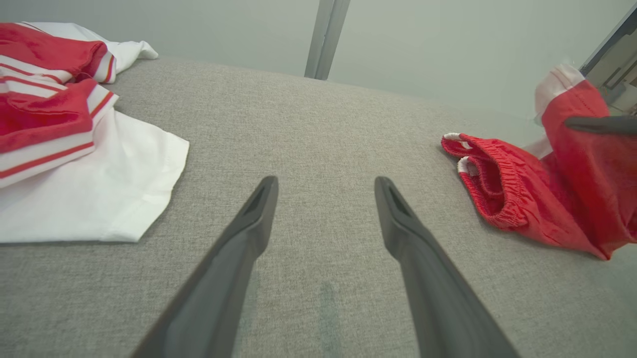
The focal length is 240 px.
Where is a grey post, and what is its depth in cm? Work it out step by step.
Position in the image: (324, 40)
Opposite edges: (312, 35), (337, 40)
Apparent size = √((337 − 312)² + (40 − 35)²) = 25 px
Physical size ≈ 7.0 cm
Distance = focal length × physical size ÷ apparent size = 240 × 7.0 ÷ 25 = 67.2 cm
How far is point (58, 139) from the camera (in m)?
0.15
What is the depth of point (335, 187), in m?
0.21
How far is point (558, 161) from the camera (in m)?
0.24
